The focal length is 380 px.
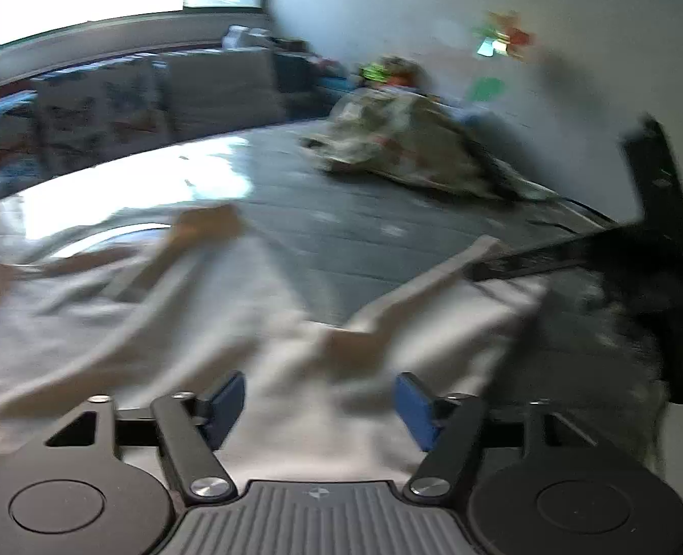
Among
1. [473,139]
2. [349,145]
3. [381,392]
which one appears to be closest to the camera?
[381,392]

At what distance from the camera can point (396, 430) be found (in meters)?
0.188

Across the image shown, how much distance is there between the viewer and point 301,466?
163mm

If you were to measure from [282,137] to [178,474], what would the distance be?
1.954 ft

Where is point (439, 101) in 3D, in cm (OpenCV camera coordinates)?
(47.6, -84.0, 162.9)

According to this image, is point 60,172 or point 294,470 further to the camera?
point 60,172

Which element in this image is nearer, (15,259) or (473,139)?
(15,259)

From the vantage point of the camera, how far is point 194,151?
514mm

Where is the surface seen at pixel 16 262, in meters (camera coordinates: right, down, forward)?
(-0.311, -0.018, 0.263)

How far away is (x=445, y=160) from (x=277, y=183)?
22.4cm

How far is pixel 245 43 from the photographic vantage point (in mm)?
1759

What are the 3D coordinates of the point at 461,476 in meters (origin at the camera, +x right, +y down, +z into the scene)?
(0.024, 0.038, 0.063)

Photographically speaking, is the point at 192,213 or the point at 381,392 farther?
the point at 192,213

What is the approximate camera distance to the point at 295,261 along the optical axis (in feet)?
1.025

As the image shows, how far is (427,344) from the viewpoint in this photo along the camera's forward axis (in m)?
0.243

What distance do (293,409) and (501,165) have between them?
0.506 m

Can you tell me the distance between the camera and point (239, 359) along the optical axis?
219 millimetres

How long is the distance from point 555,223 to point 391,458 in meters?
0.424

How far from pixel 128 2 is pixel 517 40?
7.627ft

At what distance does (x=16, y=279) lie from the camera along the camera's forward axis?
0.245 m

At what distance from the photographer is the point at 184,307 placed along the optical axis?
252 mm

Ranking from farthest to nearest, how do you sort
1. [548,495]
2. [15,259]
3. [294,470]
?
[15,259] > [294,470] > [548,495]

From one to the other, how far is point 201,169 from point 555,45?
1.482m
